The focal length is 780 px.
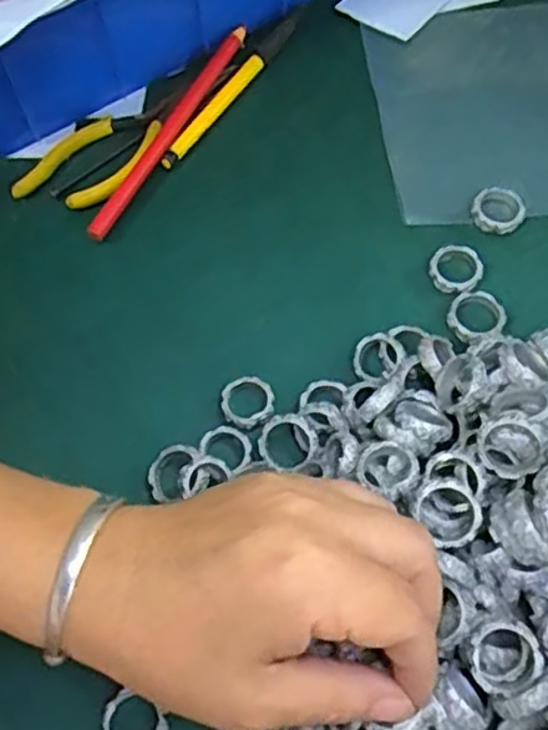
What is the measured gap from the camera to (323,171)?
0.406 metres

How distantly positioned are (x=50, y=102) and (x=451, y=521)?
0.305 metres

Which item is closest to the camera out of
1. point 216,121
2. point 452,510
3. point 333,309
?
point 452,510

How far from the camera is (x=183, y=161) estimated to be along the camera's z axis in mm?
417

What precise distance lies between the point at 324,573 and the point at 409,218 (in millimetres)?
216

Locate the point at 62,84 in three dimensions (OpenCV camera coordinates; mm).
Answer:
(-116, -155, 412)

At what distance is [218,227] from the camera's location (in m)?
0.397

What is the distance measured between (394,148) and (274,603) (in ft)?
0.879

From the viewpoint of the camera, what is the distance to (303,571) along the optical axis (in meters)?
0.229

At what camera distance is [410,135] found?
0.417 m

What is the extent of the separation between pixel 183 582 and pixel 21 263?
0.225m

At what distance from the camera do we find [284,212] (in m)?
0.398

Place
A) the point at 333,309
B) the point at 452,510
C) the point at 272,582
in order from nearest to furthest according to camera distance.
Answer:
the point at 272,582 < the point at 452,510 < the point at 333,309

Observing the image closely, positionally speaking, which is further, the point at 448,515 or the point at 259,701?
the point at 448,515

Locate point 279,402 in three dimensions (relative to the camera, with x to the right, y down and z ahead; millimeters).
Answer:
(2, 16, 349)

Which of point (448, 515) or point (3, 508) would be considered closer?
point (3, 508)

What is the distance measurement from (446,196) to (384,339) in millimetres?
93

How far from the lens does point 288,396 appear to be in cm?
34.9

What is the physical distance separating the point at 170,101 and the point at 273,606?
0.292 m

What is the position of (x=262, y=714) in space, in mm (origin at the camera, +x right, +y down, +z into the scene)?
(-4, 102, 237)

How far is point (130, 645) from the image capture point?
0.234 meters

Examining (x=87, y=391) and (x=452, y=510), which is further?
(x=87, y=391)

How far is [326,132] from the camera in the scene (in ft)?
1.367
